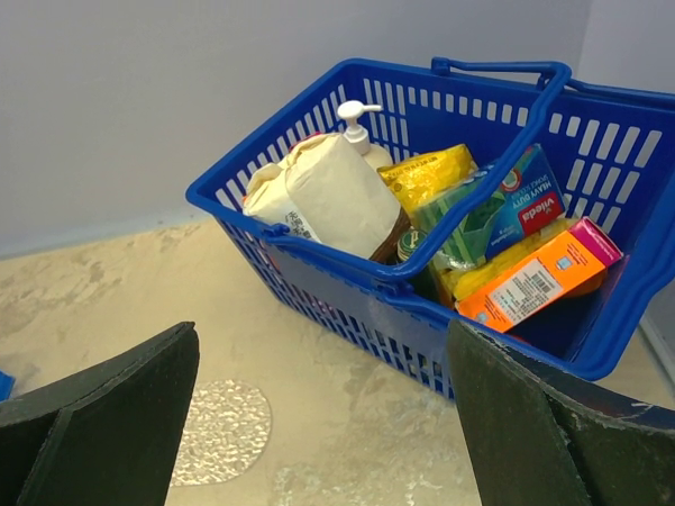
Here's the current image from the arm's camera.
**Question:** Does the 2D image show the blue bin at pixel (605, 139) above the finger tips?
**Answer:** yes

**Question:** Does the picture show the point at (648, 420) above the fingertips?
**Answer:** no

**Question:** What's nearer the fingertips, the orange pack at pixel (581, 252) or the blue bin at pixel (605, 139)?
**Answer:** the orange pack

